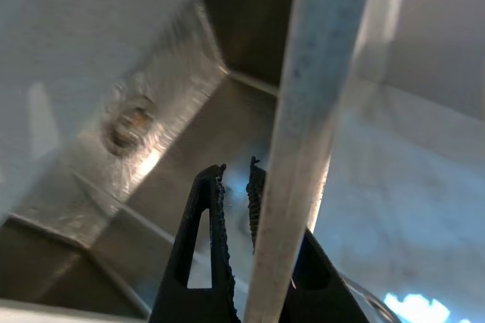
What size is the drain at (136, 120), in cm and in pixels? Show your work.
Real span: about 12.0 cm
Endpoints: (110, 151), (152, 102)
Span in pixels = sqrt((152 - 110)^2 + (151 - 102)^2) = 65 px
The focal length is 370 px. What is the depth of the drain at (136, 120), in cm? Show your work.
Depth = focal length * real span / span in pixels = 370 * 12.0 / 65 = 68.3 cm
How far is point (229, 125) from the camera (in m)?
0.746
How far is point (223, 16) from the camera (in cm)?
64.2
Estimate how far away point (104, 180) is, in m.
0.665
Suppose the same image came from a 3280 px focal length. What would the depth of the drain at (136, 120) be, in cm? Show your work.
Depth = focal length * real span / span in pixels = 3280 * 12.0 / 65 = 605.5 cm
